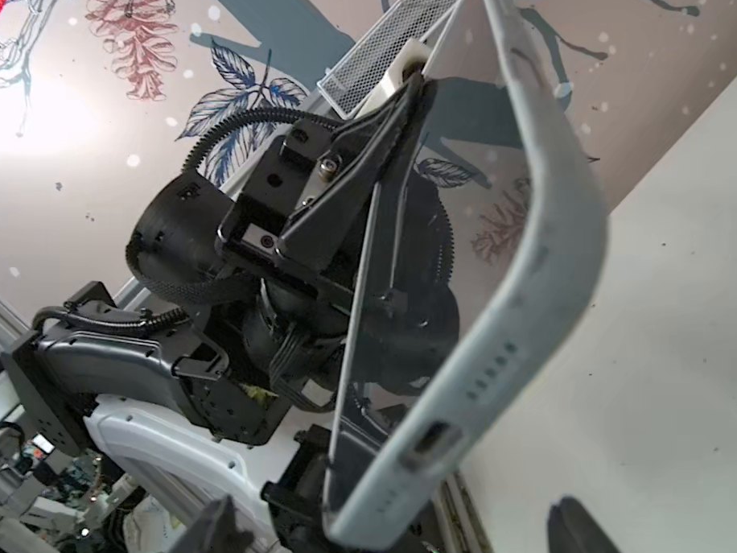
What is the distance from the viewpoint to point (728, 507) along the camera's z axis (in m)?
0.312

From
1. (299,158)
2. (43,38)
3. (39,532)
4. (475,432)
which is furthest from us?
(39,532)

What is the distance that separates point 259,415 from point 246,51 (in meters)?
0.517

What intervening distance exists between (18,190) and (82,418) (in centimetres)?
38.0

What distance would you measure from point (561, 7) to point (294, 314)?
644 mm

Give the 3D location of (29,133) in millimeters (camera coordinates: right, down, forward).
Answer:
(-434, -175, 700)

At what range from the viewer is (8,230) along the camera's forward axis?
0.718 metres

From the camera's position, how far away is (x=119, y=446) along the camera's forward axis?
0.475 m

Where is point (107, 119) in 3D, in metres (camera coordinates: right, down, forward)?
(-0.338, -0.194, 0.703)

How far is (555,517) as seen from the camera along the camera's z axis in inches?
3.82

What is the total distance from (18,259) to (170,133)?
247 mm

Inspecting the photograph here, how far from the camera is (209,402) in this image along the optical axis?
0.349 meters

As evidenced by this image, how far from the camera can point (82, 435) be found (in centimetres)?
48.4

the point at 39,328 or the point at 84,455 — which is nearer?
the point at 39,328

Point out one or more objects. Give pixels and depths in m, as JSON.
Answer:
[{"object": "phone case", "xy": [545, 249], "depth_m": 0.063}]

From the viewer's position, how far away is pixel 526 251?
0.063 meters

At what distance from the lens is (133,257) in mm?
309

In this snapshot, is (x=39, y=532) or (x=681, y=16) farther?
(x=39, y=532)
